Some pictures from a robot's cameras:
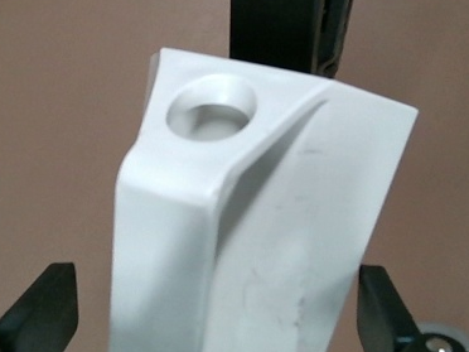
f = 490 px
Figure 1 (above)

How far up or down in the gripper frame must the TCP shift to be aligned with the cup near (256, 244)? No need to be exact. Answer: 2cm up
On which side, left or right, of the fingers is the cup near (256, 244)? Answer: right
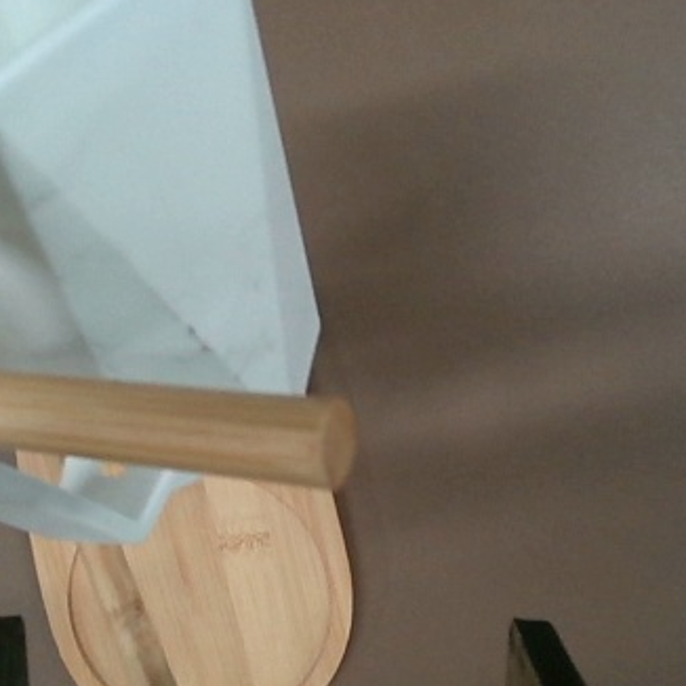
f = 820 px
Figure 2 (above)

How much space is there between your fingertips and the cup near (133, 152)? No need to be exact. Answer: 10cm
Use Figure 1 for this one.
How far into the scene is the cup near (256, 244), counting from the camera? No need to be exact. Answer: 15cm
